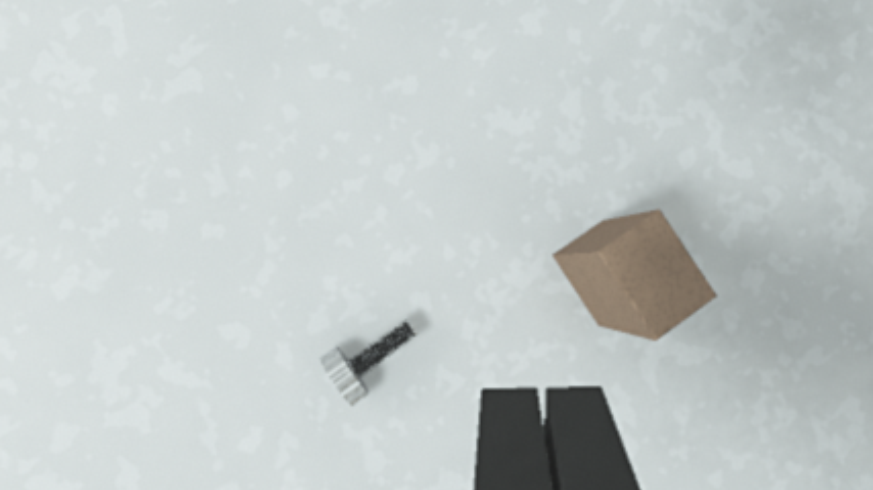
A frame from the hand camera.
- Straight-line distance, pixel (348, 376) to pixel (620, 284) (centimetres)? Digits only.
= 9
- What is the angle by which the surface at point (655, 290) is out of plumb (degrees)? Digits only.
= 90
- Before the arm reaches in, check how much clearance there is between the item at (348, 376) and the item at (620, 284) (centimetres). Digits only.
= 6
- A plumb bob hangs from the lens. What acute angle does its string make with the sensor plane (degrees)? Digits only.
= 85
